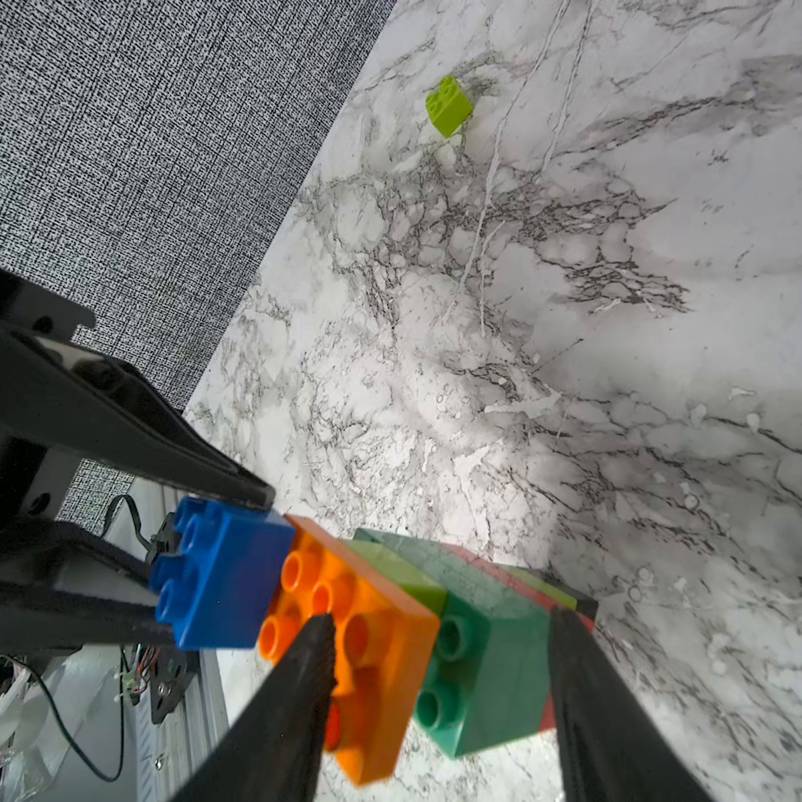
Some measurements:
I need the width of the blue lego brick.
3.1 cm

the depth at the blue lego brick?
11.3 cm

